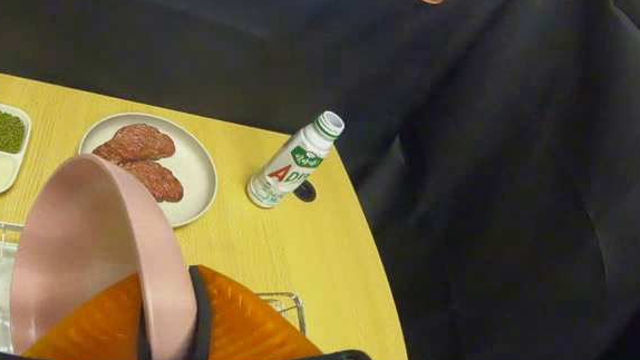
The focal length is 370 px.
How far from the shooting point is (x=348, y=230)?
2.183 feet

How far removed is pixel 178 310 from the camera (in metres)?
0.098

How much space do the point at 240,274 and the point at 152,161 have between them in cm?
22.4

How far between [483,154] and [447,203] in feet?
0.520

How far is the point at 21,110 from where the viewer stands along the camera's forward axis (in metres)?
0.367

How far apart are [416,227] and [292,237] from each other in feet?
1.546

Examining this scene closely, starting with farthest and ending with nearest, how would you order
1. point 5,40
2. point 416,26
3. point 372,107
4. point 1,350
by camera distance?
point 372,107 > point 416,26 > point 5,40 > point 1,350

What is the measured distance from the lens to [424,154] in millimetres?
932

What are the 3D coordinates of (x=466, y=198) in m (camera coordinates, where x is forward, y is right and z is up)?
(0.846, 0.368, -0.064)

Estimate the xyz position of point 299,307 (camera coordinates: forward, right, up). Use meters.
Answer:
(0.379, -0.011, -0.157)

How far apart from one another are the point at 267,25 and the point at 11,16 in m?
0.408

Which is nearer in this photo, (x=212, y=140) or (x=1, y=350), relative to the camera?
(x=1, y=350)

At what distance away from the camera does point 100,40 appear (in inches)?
17.39

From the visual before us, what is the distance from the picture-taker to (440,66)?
803 mm

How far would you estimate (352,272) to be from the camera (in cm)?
60.1

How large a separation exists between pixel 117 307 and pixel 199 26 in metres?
0.514

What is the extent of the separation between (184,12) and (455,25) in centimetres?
57.1

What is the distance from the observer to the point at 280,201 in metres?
0.566

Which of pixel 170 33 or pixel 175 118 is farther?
pixel 175 118

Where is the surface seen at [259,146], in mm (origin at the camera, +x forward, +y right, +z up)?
(673, -113, 71)

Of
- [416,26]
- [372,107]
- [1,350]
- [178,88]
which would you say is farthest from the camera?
[372,107]

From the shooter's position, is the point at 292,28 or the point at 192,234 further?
the point at 292,28

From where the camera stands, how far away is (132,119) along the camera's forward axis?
47.9 centimetres
